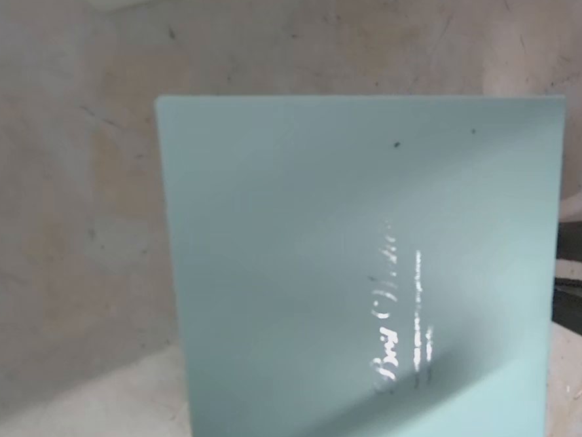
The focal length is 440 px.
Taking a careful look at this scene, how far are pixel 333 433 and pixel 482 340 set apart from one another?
3.9 cm

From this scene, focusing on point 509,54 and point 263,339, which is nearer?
point 263,339

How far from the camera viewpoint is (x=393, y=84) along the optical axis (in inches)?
4.84

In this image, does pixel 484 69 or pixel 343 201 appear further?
pixel 484 69

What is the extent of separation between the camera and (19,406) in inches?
4.86

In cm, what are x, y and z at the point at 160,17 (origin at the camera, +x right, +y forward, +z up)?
(-3.0, 11.1, 4.5)

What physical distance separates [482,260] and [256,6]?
0.265ft

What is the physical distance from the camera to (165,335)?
0.414 feet

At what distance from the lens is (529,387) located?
0.102 m

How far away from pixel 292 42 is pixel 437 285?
0.069m

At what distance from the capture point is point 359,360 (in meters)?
0.092

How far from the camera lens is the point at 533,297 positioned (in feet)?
0.324

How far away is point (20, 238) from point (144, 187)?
0.094ft

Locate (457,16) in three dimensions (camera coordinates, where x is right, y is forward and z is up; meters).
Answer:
(0.050, 0.122, 0.056)

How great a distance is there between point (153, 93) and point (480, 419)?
0.108 m

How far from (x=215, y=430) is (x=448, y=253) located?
0.057m

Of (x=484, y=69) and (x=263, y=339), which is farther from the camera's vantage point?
(x=484, y=69)

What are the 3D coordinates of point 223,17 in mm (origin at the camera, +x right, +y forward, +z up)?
(-16, 113, 47)

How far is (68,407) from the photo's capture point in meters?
0.126

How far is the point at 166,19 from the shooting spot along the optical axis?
0.112m

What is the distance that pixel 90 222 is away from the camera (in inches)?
4.63
